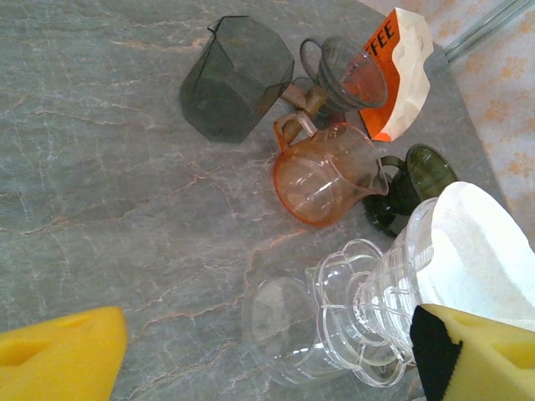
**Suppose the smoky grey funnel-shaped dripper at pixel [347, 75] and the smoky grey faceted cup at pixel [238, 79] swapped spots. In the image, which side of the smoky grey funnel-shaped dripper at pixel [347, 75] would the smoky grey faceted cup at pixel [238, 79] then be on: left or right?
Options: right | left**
right

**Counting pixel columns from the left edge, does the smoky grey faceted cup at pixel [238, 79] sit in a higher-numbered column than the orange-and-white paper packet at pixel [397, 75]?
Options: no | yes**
no

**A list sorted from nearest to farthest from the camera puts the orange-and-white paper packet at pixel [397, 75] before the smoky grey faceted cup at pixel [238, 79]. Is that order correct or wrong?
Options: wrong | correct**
wrong

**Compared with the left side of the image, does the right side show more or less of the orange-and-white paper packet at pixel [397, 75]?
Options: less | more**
more

